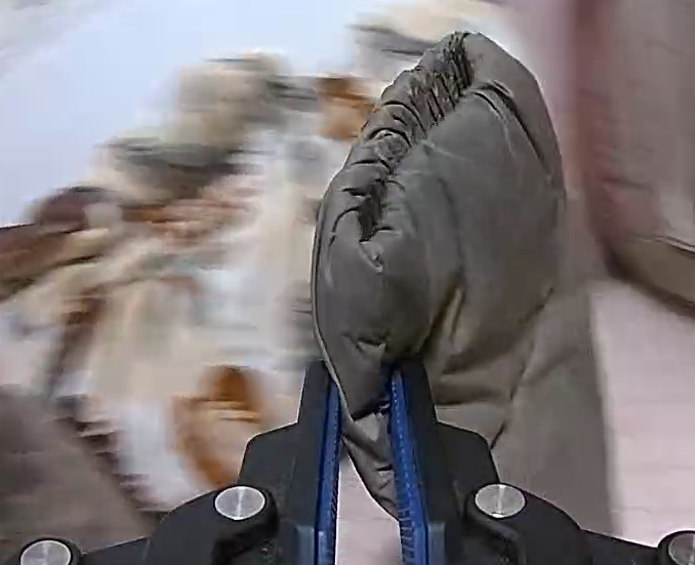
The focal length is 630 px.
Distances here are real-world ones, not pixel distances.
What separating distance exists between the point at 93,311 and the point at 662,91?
0.566 m

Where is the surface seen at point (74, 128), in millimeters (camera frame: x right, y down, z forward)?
(-361, -195, 758)

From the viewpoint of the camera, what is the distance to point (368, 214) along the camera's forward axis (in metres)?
0.126

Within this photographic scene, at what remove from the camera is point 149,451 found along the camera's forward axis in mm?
583

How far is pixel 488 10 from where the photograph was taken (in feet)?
1.896

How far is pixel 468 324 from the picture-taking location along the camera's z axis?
0.118 metres

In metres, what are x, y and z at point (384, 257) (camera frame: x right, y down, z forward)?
(0.007, -0.005, 0.118)

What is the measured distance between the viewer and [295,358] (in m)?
0.548

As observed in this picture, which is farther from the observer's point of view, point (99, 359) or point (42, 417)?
point (99, 359)

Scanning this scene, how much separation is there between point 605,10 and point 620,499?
406 millimetres

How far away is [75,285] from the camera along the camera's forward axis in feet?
2.072

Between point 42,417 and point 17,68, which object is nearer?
point 42,417

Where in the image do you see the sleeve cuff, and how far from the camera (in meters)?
[438, 204], 0.120 meters

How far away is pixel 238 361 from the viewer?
1.859 ft

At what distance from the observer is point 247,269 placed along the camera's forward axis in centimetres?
59.1

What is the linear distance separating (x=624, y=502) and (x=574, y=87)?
366mm

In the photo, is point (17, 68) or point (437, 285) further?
point (17, 68)

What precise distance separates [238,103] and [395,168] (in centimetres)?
56.9
